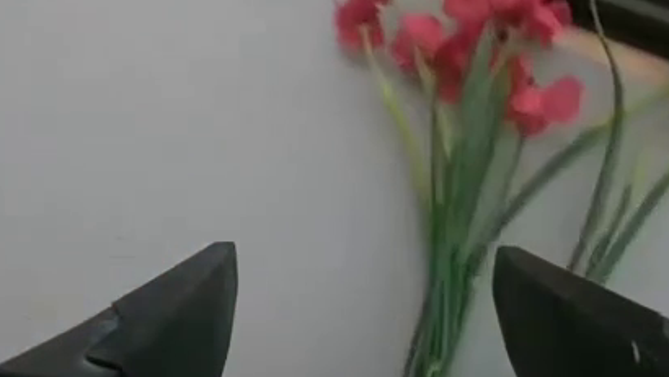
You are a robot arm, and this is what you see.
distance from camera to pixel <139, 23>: 250 millimeters
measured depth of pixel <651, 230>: 195 millimeters
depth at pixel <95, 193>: 218 millimeters
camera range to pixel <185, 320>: 74 millimeters
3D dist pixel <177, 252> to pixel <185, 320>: 140 millimeters
